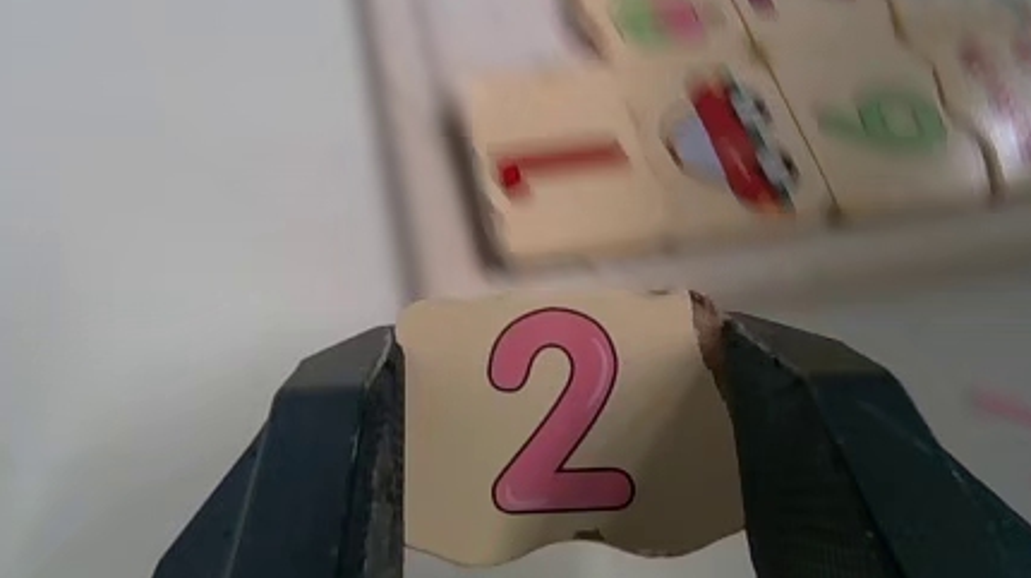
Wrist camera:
the tile near (559,173) vs the pale wooden puzzle board near (468,10) nearer - the tile
estimated width of the tile near (559,173) - 27mm
